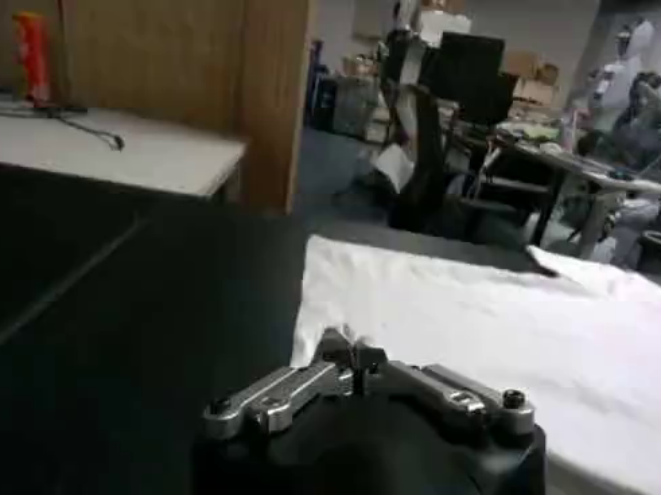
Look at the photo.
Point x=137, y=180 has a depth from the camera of 76.5 cm.
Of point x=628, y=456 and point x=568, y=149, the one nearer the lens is point x=628, y=456.
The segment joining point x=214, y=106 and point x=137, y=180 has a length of 70.7 cm.
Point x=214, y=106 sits 139.1 cm from the camera.
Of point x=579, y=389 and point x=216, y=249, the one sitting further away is point x=216, y=249.
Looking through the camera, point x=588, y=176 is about 170.6 cm away.
